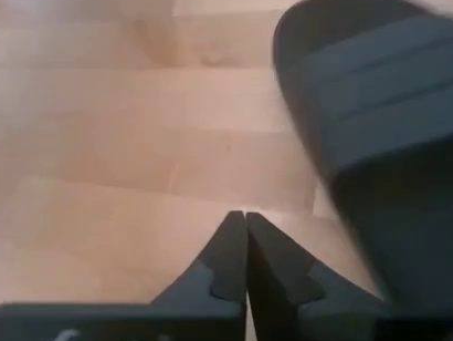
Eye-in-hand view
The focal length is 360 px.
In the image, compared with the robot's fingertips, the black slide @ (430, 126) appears higher.
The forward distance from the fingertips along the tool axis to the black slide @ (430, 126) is 3.9 centimetres.
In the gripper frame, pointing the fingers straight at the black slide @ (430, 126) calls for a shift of 7.3 centimetres right and 2.1 centimetres up.
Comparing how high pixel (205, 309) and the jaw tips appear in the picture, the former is lower.
